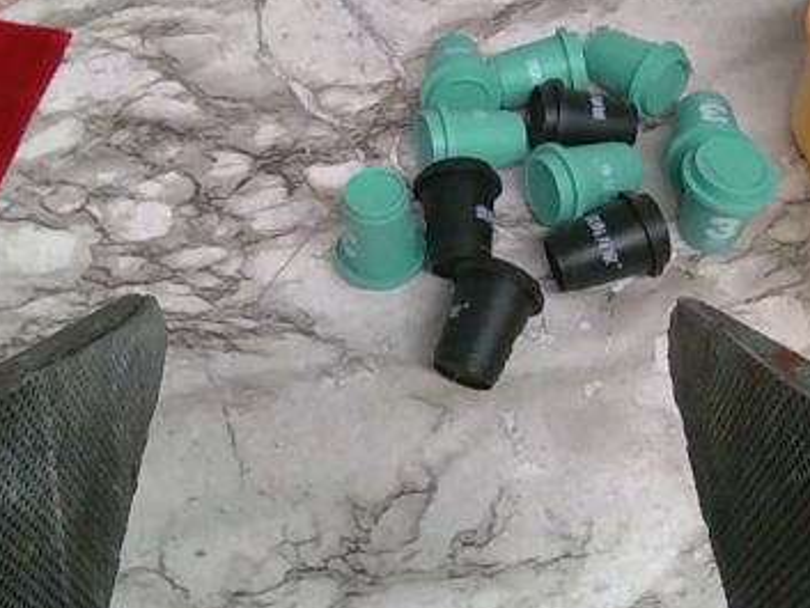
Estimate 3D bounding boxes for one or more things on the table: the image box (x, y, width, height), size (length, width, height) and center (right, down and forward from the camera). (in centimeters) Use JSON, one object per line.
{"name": "black plastic cup", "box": [434, 257, 110, 133], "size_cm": [4.0, 3.1, 3.4], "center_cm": [2.9, 1.0, 33.1]}
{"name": "black plastic cup", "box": [544, 193, 128, 98], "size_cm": [4.4, 2.9, 3.3], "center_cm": [7.7, -1.9, 34.9]}
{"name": "black plastic cup", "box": [525, 80, 115, 69], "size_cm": [4.8, 2.5, 3.1], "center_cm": [7.6, -7.4, 38.5]}

